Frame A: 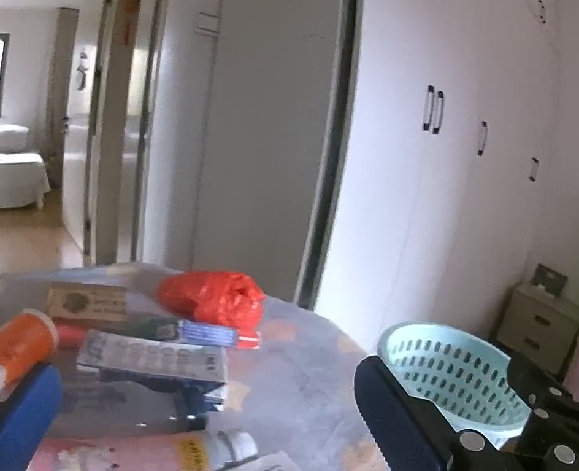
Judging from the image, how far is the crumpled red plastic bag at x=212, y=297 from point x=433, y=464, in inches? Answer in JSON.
{"value_in": 14.6}
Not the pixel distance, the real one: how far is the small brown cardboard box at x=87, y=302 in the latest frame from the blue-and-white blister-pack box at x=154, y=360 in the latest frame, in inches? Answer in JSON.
{"value_in": 4.1}
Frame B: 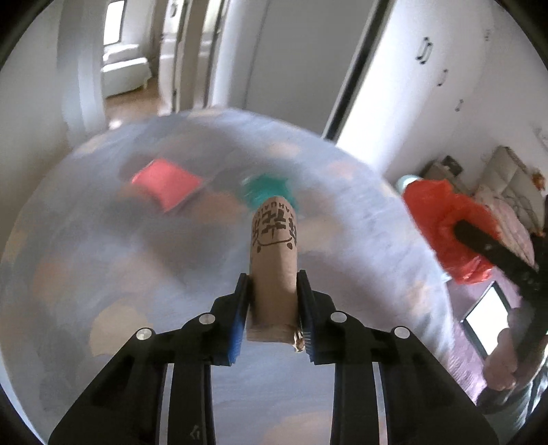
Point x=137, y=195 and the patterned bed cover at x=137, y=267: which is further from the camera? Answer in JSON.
{"value": "point x=137, y=195"}
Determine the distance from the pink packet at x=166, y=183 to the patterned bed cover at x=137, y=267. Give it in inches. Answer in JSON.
{"value_in": 3.2}
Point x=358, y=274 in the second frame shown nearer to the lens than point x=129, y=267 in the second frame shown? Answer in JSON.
{"value": false}
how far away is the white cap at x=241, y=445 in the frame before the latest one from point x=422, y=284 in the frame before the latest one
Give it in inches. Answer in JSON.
{"value_in": 42.4}
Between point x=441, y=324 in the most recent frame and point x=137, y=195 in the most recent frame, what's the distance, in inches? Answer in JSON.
{"value_in": 14.2}
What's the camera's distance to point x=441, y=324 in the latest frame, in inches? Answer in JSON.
{"value_in": 6.6}
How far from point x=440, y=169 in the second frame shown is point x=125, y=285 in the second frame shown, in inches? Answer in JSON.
{"value_in": 89.4}
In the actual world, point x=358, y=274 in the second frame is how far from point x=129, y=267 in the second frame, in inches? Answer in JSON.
{"value_in": 8.0}
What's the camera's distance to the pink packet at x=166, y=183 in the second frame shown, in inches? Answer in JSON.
{"value_in": 6.9}
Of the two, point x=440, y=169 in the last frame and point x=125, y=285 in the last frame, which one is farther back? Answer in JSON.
{"value": "point x=440, y=169 in the last frame"}
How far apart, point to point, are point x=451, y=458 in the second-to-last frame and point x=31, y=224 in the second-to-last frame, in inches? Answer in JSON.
{"value_in": 134.2}
